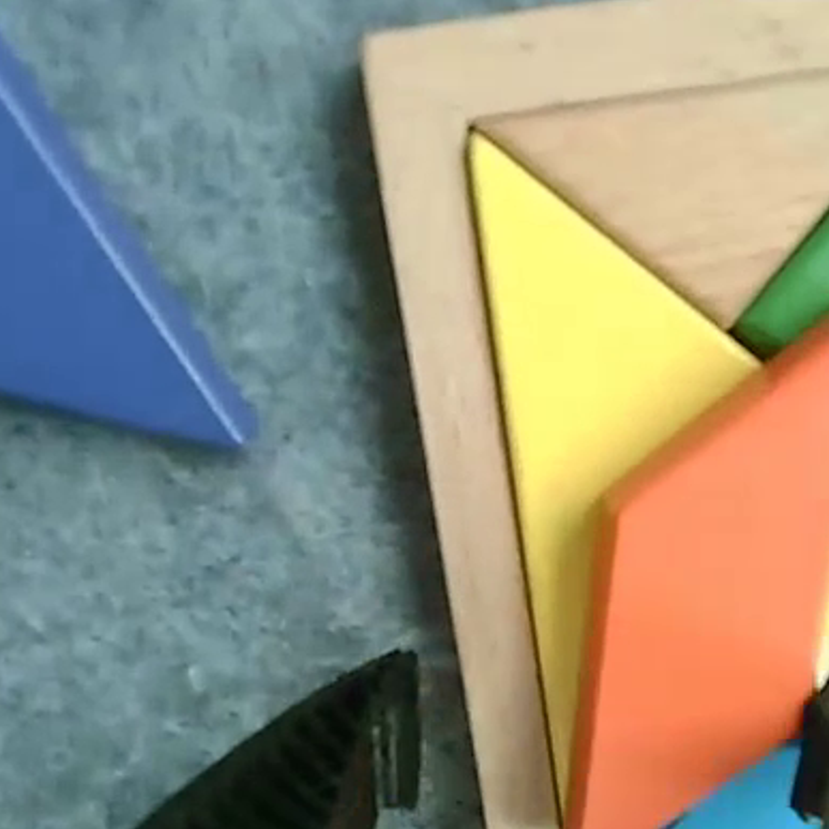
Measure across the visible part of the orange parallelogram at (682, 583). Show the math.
Real size ≈ 2.8 cm
Edge pixels: (596, 566), (825, 613)
Size in the image = √((825 - 596)² + (613 - 566)²) = 234 px
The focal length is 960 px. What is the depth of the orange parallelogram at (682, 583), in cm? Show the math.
Depth = focal length · real size / size in the image = 960 · 2.8 / 234 = 11.5 cm
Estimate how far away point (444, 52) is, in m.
0.097
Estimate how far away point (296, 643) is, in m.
0.124
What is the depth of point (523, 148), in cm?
10.0
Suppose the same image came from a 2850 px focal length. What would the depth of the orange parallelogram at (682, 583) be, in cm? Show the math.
Depth = focal length · real size / size in the image = 2850 · 2.8 / 234 = 34.1 cm
